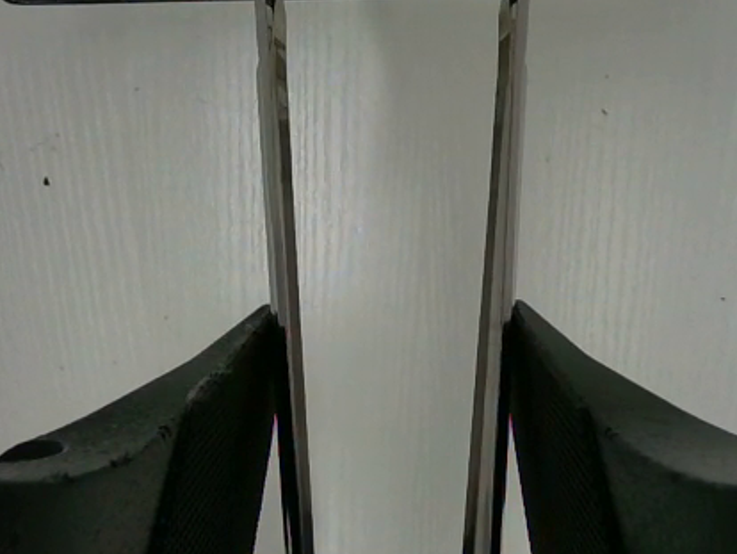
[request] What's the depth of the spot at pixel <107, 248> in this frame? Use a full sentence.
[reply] The spot at pixel <107, 248> has a depth from the camera of 27.8 cm.
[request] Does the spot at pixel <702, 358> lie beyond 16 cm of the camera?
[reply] Yes
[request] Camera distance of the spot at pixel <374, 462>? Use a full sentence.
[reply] The distance between the lens and the spot at pixel <374, 462> is 30.6 cm.
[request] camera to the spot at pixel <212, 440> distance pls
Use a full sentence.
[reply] In this image, the depth of the spot at pixel <212, 440> is roughly 9.4 cm.
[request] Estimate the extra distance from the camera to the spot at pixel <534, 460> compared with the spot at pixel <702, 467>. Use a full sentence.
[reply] The distance from the camera to the spot at pixel <534, 460> minus the distance to the spot at pixel <702, 467> comes out to 4.8 cm.
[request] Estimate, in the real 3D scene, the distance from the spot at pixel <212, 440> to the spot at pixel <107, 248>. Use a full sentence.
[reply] Going straight from the spot at pixel <212, 440> to the spot at pixel <107, 248> covers 20.4 cm.
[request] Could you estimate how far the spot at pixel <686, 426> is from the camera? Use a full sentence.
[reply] In this image, the depth of the spot at pixel <686, 426> is roughly 8.3 cm.
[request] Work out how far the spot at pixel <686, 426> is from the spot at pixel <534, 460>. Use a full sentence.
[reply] Going straight from the spot at pixel <686, 426> to the spot at pixel <534, 460> covers 3.5 cm.
